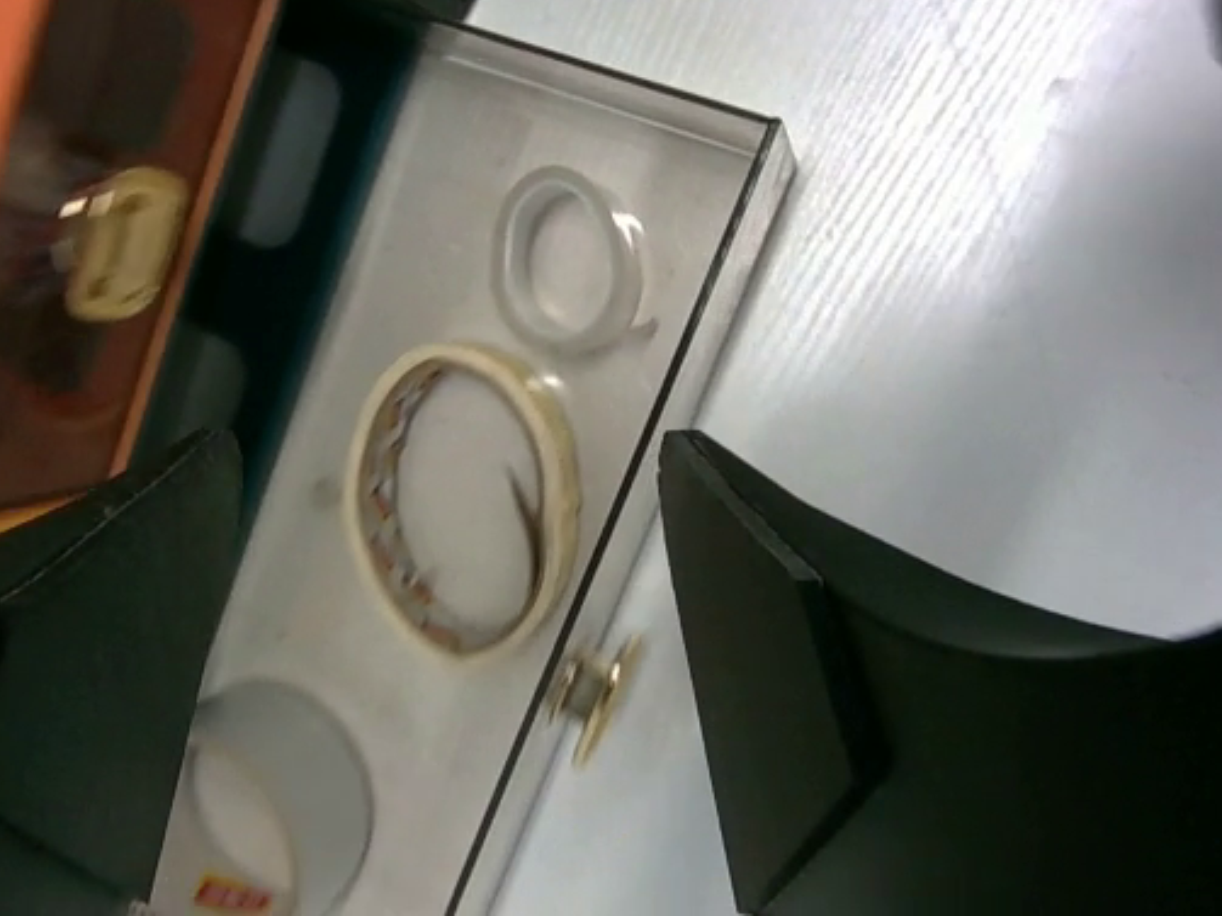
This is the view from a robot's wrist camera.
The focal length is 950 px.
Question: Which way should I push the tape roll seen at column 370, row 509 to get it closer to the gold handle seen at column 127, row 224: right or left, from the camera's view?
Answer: Left.

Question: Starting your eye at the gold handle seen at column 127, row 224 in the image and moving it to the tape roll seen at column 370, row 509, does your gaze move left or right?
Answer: Right.

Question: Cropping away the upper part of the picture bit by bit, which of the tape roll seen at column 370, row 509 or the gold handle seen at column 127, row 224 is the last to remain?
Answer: The tape roll.

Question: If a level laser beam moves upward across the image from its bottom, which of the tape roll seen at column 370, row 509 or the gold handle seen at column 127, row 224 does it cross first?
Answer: The tape roll.

